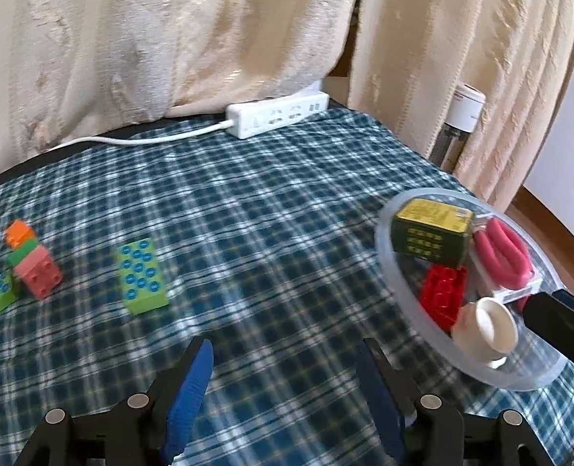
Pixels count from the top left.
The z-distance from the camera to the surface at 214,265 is 23 centimetres.
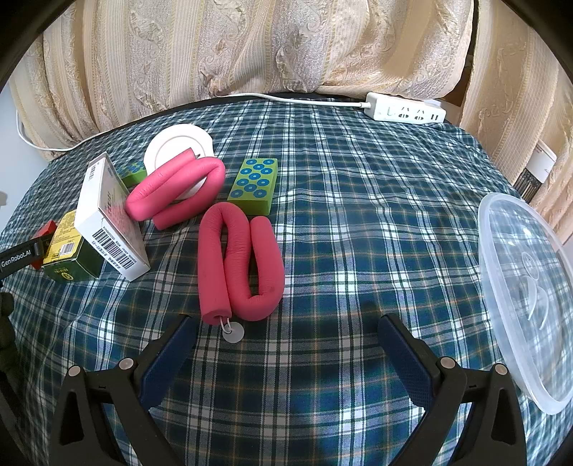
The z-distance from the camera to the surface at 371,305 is 12 centimetres.
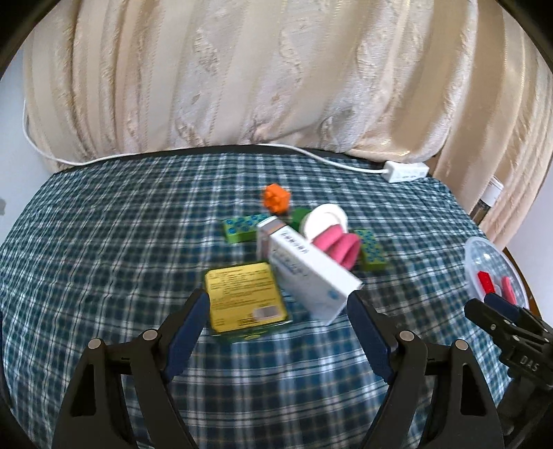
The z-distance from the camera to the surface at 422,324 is 20 centimetres.
